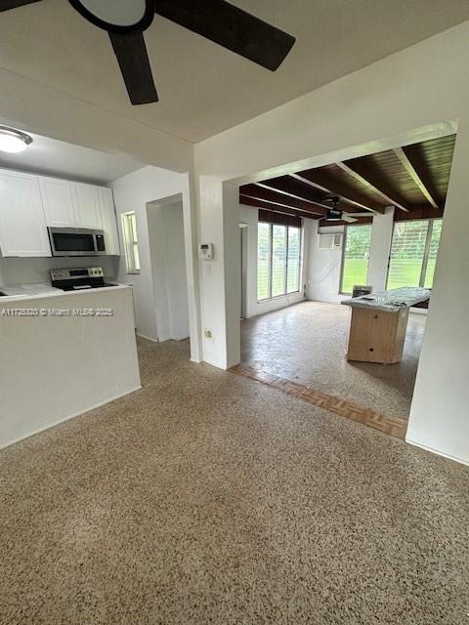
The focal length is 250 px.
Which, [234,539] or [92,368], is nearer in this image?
[234,539]

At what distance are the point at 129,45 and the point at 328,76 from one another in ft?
4.47

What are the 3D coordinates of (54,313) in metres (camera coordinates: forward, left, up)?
(2.07, 1.48, -0.01)

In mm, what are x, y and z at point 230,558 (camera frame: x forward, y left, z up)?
(1203, 21, -1174)

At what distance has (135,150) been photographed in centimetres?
230

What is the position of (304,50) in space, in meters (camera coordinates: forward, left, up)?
(1.49, -0.41, 1.56)

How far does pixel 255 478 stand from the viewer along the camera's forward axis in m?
1.63

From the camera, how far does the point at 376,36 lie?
55.5 inches

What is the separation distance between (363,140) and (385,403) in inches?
88.3

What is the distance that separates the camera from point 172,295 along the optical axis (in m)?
4.11

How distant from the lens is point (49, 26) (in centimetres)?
131

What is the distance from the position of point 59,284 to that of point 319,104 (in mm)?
3897

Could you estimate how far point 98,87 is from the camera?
1791mm

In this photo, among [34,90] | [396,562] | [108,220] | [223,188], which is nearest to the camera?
[396,562]

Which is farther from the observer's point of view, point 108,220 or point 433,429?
point 108,220

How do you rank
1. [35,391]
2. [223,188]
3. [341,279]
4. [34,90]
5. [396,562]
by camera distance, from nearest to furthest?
1. [396,562]
2. [34,90]
3. [35,391]
4. [223,188]
5. [341,279]

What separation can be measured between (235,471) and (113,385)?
1530 millimetres

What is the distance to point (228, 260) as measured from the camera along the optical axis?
2.85m

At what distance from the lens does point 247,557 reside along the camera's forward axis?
3.96 ft

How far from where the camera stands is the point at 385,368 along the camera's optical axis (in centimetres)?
318

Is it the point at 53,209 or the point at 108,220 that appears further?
the point at 108,220

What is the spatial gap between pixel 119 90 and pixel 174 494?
9.09ft

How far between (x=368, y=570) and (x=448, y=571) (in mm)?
362
